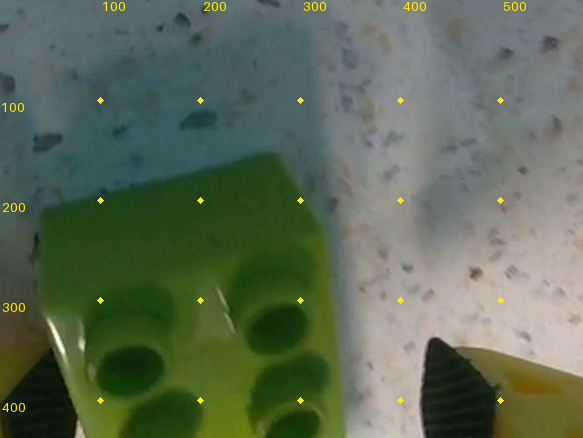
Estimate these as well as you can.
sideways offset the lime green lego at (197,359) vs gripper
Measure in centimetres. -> About 0.6 cm left, I think.
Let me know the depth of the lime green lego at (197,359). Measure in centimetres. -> It's roughly 7.9 cm from the lens.
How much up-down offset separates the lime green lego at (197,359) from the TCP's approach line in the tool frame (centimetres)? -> About 1.4 cm up.
